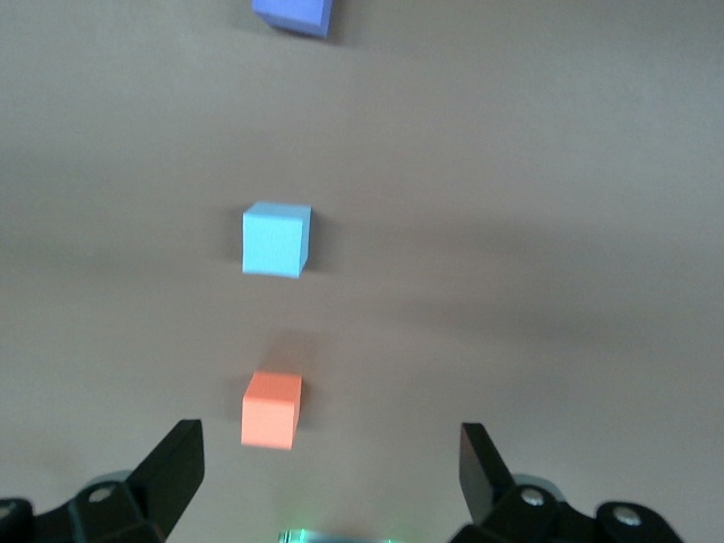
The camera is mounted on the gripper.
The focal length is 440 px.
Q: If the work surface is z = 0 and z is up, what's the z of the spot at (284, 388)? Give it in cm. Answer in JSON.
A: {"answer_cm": 2.7}
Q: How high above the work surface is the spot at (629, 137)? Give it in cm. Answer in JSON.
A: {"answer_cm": 0.0}
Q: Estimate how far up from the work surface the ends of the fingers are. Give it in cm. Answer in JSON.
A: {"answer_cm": 34.7}
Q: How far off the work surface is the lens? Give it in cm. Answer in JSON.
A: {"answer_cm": 48.1}
